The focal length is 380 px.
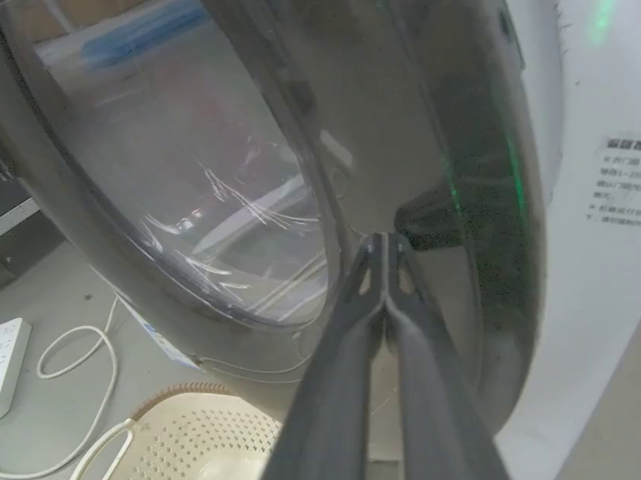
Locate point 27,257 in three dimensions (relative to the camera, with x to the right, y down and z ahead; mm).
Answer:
(-823, 47, 1159)

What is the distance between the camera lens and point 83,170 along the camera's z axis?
366 mm

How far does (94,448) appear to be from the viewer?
46.7cm

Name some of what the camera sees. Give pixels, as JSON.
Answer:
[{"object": "door", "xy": [193, 141]}]

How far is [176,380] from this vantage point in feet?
2.350

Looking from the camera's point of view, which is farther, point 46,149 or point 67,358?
point 67,358

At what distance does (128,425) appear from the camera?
19.41 inches

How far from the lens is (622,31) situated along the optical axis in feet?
0.394

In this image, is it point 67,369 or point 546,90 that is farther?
point 67,369

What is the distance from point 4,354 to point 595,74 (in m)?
1.063

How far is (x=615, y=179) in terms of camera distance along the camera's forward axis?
154 millimetres

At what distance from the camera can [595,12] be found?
121 millimetres

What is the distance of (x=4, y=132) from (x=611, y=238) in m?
0.472

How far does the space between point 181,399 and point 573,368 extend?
46.4cm

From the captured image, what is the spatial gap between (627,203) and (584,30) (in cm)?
8.3

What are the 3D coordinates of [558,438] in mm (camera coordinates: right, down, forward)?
(214, 182, 317)

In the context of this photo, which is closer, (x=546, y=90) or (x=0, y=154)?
(x=546, y=90)

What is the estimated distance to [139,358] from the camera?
0.779 m
